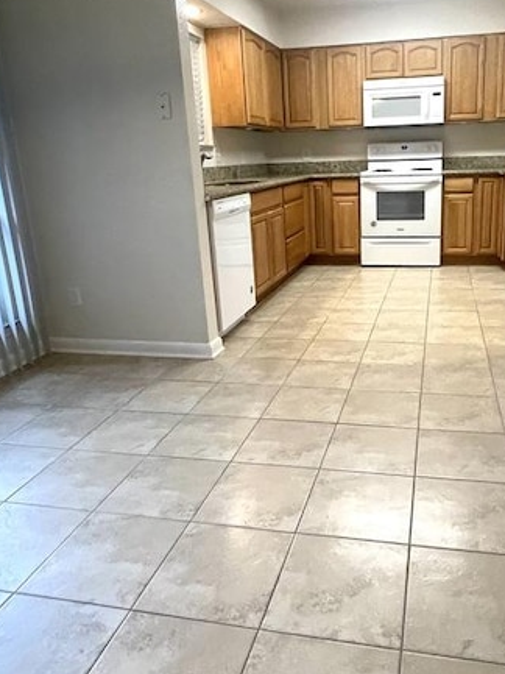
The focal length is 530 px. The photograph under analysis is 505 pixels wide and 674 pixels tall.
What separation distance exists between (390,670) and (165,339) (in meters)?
2.31

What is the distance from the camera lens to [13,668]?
1382 mm

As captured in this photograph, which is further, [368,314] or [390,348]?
[368,314]

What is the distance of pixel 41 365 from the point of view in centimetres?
330

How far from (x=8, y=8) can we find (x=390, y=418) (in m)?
2.87

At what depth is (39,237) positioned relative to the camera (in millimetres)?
3289

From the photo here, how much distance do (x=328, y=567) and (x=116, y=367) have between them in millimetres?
1973

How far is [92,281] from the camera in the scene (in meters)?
3.28

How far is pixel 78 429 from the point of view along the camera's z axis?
248cm

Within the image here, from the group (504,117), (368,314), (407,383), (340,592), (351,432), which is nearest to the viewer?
(340,592)

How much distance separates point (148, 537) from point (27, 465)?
75 cm

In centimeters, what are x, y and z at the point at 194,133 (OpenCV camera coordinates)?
(-29, -110, 283)

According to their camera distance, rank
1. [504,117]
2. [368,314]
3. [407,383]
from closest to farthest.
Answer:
1. [407,383]
2. [368,314]
3. [504,117]

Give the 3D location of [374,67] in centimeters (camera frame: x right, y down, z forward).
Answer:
(121, -264, 485)

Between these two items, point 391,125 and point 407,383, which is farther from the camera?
point 391,125

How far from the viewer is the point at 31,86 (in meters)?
3.00

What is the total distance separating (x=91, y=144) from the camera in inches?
118

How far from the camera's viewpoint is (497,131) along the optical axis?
491 centimetres

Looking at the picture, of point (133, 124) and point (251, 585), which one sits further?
point (133, 124)

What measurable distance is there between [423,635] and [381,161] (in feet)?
15.7

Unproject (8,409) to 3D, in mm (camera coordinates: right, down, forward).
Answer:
(-1121, 322, 2751)

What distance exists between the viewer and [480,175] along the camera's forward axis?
460cm

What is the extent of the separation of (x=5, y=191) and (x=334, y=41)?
3.58 metres
